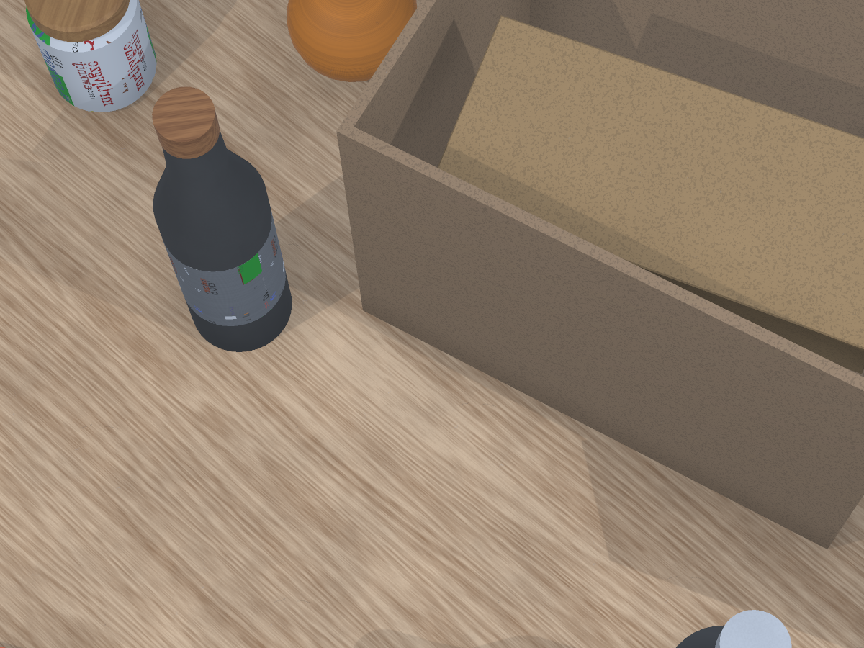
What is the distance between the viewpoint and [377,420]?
1.042 meters

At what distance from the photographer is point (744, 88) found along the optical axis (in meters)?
1.023

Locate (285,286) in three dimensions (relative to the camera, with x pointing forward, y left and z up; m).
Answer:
(1.036, 0.084, 0.021)

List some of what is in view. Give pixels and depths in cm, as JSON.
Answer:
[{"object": "bottle", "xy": [217, 228], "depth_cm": 92.0}]

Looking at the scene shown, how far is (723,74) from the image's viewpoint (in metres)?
1.022

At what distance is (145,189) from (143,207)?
0.040ft

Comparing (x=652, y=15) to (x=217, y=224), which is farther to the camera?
(x=652, y=15)

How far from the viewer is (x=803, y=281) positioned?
0.849 meters

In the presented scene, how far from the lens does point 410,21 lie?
2.912 feet

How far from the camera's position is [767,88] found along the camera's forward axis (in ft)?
3.318

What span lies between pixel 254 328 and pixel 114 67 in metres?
0.184

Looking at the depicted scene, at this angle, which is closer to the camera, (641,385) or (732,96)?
(732,96)

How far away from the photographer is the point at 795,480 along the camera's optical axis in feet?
3.093

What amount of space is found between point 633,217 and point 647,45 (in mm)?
201

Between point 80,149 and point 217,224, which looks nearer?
point 217,224

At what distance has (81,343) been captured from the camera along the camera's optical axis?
1.064 metres

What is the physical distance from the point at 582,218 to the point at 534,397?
0.193 meters

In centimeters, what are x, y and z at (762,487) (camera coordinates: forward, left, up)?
(97.6, -17.9, -8.8)
